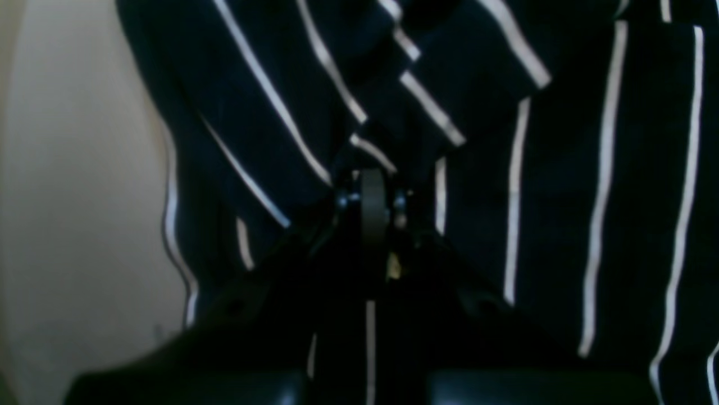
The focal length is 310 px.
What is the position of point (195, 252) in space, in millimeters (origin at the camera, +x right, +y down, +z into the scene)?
(-79, 22, 141)

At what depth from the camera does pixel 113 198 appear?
141 millimetres

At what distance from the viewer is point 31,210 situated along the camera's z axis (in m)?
0.151

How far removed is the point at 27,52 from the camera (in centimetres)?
13.3

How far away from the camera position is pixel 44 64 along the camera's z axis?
0.132 metres

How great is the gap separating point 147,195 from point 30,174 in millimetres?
67

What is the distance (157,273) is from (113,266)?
0.081ft

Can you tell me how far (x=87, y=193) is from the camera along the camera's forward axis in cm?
14.3

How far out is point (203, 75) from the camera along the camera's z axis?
12.4 centimetres

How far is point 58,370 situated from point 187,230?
0.136 m

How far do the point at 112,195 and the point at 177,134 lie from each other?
0.047 metres

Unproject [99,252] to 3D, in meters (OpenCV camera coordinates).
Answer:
(-0.132, 0.023, 0.150)

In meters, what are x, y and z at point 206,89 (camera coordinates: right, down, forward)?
(-0.066, -0.048, 0.125)

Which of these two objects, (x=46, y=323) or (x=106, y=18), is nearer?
(x=106, y=18)

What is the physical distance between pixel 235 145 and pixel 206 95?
0.076 ft

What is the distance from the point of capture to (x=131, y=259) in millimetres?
147

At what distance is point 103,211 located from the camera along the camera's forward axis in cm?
14.3

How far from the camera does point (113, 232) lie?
14.5 cm

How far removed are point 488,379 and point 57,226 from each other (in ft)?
0.671

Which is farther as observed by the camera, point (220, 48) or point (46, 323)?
point (46, 323)
